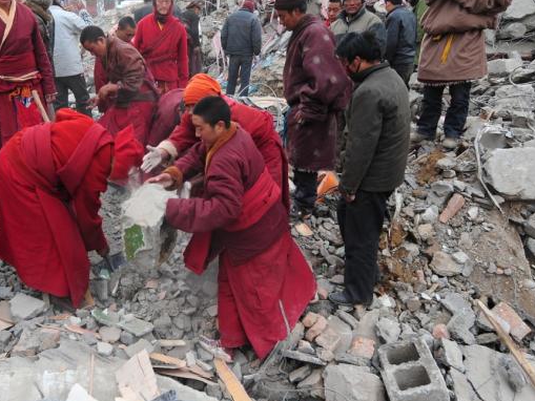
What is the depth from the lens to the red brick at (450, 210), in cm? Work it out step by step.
Edge pixels: (463, 195), (440, 222)
Physical span parallel to the image plane ≈ 28.7 cm
Span in pixels = √((463 − 440)² + (222 − 195)²) = 35 px
Focal length ≈ 490 px
Depth = focal length × physical span / span in pixels = 490 × 28.7 / 35 = 401.8 cm
